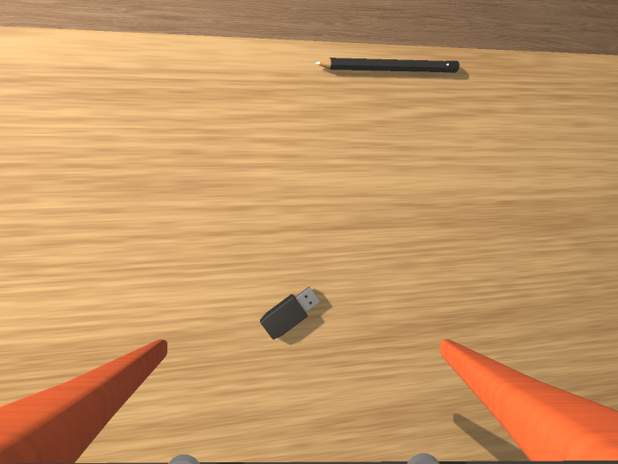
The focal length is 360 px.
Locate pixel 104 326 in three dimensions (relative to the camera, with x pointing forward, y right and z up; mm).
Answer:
(224, -127, -59)

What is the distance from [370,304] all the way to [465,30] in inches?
48.85

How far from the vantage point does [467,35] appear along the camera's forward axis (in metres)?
1.170

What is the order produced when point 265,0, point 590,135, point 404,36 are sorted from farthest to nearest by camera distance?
point 404,36 → point 265,0 → point 590,135

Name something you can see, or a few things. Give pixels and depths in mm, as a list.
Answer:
- pencil [390,64]: 239 mm
- plug [288,313]: 235 mm

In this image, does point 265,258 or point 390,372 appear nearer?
point 265,258

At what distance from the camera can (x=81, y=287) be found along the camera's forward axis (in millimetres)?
220

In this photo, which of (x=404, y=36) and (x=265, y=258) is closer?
(x=265, y=258)

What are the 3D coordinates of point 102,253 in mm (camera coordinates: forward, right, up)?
(221, -126, -13)

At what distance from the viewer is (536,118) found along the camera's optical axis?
0.880 feet

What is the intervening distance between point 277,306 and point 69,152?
0.513 ft

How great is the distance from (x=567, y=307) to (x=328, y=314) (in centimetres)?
19.2

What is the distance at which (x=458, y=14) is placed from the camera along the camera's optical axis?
3.807 feet

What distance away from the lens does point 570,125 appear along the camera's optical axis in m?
0.274

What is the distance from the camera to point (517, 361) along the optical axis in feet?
0.911

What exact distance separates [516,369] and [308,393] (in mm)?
162

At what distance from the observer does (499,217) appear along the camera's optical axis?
0.268m

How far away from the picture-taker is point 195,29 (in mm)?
1025
